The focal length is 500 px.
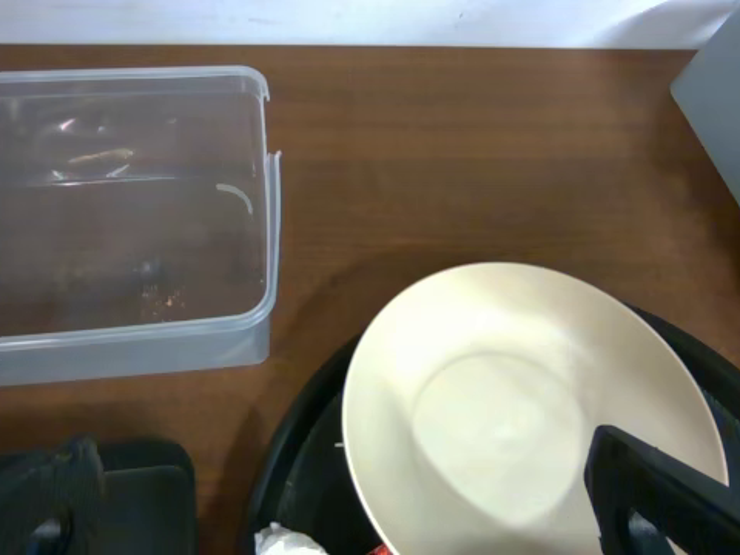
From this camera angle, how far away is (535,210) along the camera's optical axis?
0.419 metres

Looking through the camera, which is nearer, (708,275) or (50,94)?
(50,94)

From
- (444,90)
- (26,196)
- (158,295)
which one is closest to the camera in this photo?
(158,295)

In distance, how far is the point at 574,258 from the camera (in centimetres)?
39.9

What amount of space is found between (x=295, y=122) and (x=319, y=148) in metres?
0.037

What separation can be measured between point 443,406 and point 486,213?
6.66 inches

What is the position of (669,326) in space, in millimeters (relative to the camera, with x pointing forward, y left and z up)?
(350, -206, -33)

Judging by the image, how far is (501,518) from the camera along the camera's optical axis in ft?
0.959

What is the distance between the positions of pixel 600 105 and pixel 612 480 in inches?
19.00

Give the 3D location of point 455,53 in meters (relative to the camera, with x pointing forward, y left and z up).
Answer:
(0.509, -0.086, 0.227)

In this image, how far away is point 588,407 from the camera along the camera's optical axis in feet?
1.077

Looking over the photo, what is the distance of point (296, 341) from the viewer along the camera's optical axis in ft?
1.134

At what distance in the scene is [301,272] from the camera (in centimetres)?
37.2

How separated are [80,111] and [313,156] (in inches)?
6.99

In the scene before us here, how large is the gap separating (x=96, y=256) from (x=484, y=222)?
0.985 ft

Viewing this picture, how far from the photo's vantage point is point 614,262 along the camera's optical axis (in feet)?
1.316

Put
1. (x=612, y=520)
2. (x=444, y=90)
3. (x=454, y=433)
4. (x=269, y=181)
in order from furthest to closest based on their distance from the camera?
(x=444, y=90), (x=454, y=433), (x=269, y=181), (x=612, y=520)

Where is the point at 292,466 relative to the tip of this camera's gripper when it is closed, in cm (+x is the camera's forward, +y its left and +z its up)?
(20.5, 4.2, -8.0)

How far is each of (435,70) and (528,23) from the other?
10.3cm

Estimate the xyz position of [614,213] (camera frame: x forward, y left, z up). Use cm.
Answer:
(42.6, -20.4, 5.3)

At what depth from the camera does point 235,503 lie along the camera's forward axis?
293 millimetres

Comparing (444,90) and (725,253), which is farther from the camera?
(444,90)

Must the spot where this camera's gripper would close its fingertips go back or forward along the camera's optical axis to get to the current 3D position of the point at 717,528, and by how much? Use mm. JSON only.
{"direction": "back", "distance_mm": 30}

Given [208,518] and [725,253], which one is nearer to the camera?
[208,518]

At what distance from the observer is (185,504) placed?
0.945 ft

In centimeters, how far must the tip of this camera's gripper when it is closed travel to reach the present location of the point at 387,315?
20.9

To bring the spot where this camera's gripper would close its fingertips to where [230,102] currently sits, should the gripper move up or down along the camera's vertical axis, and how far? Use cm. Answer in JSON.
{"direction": "up", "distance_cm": 15.5}
